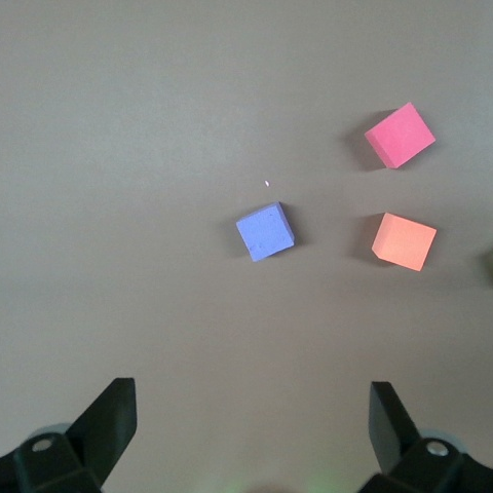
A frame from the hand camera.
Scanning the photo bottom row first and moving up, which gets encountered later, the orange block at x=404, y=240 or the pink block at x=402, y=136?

the pink block

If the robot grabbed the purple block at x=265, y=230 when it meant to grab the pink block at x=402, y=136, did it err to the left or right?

left

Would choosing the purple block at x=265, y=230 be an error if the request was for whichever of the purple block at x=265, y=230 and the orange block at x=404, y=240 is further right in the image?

yes

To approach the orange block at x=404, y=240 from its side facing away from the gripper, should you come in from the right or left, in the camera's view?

right

